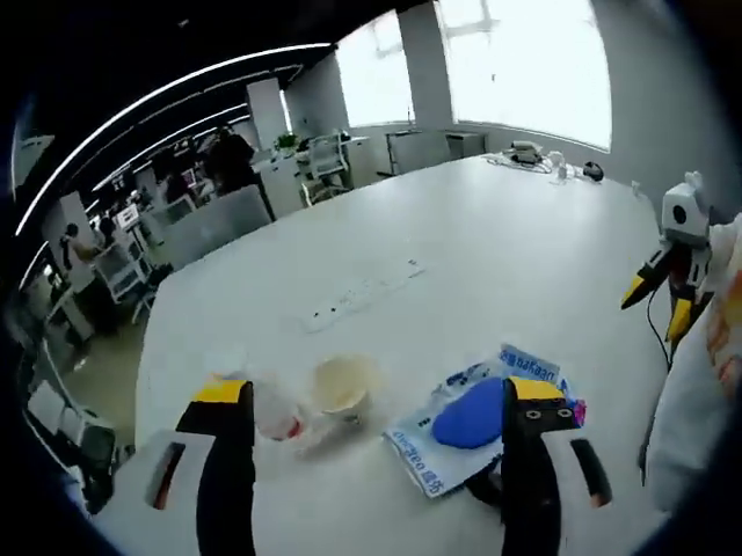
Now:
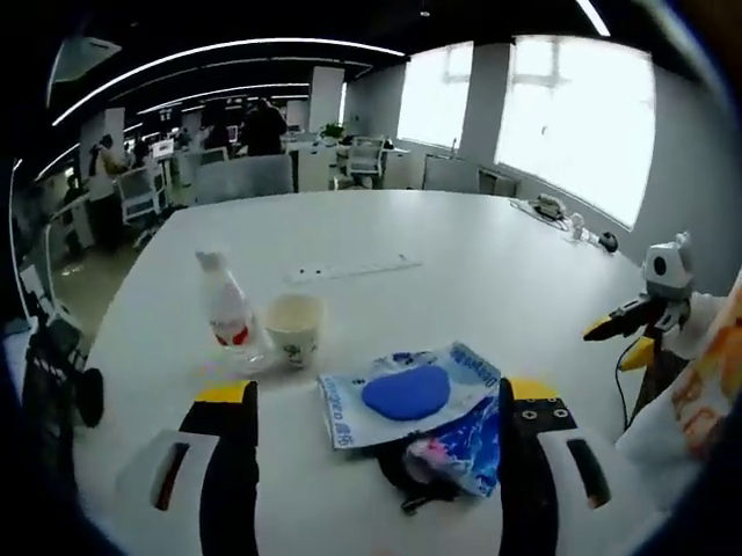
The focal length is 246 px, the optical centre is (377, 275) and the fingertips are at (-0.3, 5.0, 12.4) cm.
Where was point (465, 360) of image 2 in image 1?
[517, 362]
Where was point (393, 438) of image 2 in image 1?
[479, 468]
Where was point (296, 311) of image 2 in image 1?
[341, 379]
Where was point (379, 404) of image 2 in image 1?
[452, 438]
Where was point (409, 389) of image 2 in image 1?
[475, 411]
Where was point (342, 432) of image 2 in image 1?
[430, 480]
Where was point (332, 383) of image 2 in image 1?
[401, 436]
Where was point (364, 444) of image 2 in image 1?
[454, 484]
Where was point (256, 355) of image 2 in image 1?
[310, 429]
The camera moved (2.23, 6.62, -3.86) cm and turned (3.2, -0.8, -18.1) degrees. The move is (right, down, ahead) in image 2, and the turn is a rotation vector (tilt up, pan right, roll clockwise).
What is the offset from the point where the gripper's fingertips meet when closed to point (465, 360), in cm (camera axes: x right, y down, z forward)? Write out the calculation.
Match in image 1: (517, 362)
Lens distortion: too large to triangulate
Depth ≈ 29.8 cm
Right of the camera ≈ 11.7 cm
Down from the camera ≈ 11.4 cm
From the fingertips = (right, down, depth) − fingertips = (11.7, 11.4, 29.8) − (-0.3, 5.0, 12.4) = (12.0, 6.4, 17.4) cm
Would closing now pinch that exact spot? no
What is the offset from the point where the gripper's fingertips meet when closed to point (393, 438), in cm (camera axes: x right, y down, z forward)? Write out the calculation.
Match in image 1: (479, 468)
Lens distortion: too large to triangulate
Depth ≈ 20.0 cm
Right of the camera ≈ 1.5 cm
Down from the camera ≈ 15.8 cm
From the fingertips = (right, down, depth) − fingertips = (1.5, 15.8, 20.0) − (-0.3, 5.0, 12.4) = (1.8, 10.8, 7.6) cm
Would closing now pinch that exact spot? no
